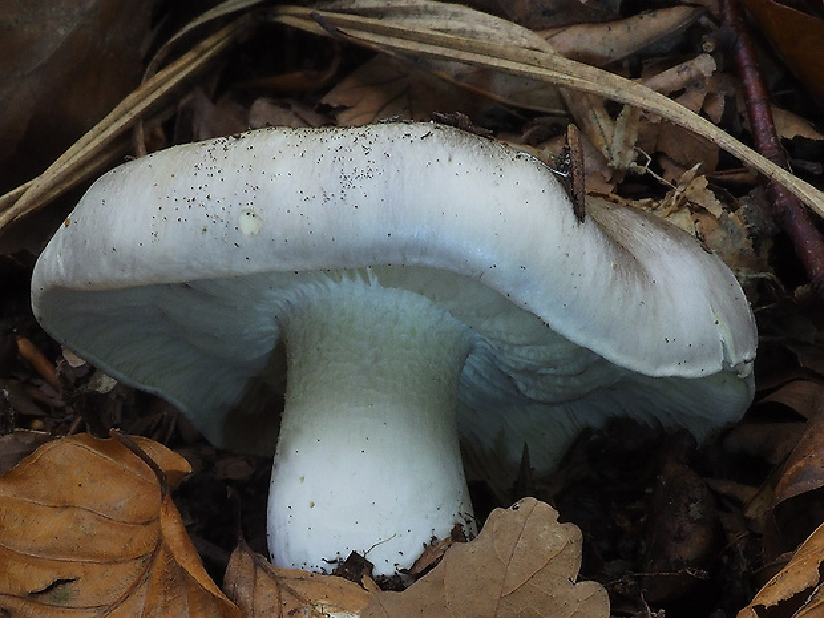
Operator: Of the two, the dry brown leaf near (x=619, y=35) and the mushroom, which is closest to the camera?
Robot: The mushroom
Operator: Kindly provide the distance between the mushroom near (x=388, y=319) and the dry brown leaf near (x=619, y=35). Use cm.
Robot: Around 7.7 cm
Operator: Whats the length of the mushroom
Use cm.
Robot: Around 10.0 cm
